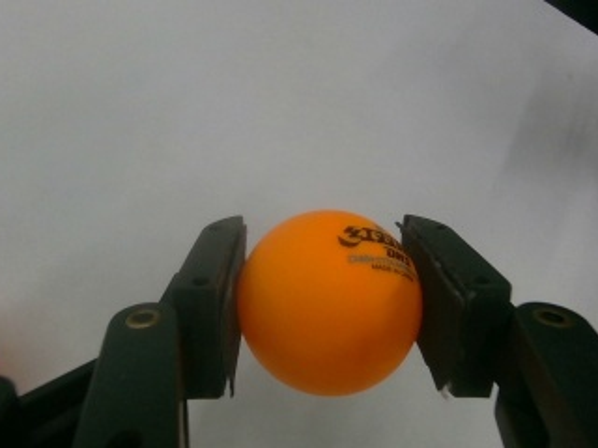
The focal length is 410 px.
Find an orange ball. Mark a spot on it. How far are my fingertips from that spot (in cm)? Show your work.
Where the fingertips would meet: at (318, 251), depth ≈ 11.4 cm
Orange ball: at (329, 290), depth ≈ 6.8 cm
Ahead = object depth - fingertip depth = 6.8 - 11.4 = -4.6 cm
Right of the fingertips ≈ -0.2 cm
Down from the fingertips ≈ 0.4 cm
Straight-line distance = √(ahead² + right² + down²) = √((-4.6)² + (-0.2)² + 0.4²) = 4.6 cm
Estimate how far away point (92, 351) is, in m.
0.139
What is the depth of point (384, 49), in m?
0.262
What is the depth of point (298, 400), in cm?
14.9
